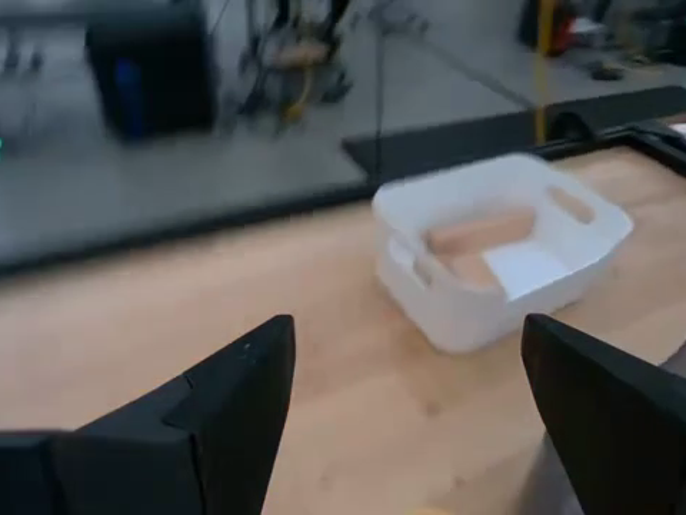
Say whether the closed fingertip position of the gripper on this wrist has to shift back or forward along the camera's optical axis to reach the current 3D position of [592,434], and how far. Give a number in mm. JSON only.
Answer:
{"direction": "back", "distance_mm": 32}

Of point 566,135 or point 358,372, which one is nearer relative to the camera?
point 358,372

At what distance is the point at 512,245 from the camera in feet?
1.53

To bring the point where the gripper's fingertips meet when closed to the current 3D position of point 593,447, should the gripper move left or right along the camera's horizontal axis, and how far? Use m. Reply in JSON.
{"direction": "right", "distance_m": 0.028}

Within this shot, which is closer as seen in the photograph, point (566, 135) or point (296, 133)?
point (566, 135)

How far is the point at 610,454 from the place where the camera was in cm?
7.2

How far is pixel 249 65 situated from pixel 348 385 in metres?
2.52

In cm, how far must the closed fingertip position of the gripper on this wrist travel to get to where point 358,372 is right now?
24.7

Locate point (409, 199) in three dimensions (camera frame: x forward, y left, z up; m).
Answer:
(0.408, -0.059, 0.051)

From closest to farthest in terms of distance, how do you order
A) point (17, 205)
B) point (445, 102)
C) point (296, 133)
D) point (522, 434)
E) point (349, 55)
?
point (522, 434)
point (17, 205)
point (296, 133)
point (445, 102)
point (349, 55)

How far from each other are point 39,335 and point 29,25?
87.28 inches

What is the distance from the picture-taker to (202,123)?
7.592 ft

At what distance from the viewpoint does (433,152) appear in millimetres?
2347

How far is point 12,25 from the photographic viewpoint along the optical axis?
6.475 feet

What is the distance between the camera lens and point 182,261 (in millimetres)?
427

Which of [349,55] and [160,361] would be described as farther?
[349,55]

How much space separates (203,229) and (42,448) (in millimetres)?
431

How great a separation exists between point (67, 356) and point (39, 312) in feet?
0.19

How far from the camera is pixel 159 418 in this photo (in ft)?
0.20

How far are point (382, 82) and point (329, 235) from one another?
2.83 meters

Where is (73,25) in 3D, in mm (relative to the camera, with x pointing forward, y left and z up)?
(2011, 1146, 989)

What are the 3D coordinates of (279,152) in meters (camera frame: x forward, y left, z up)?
(2.272, 0.307, 0.511)

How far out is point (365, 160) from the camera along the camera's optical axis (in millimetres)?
2249

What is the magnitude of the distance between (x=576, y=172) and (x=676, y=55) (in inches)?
157.10

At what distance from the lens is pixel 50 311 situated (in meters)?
0.37

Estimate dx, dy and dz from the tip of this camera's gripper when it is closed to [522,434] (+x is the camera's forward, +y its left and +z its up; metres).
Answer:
(0.208, -0.111, -0.103)

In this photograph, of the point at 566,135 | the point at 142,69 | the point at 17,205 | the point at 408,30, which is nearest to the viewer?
the point at 566,135
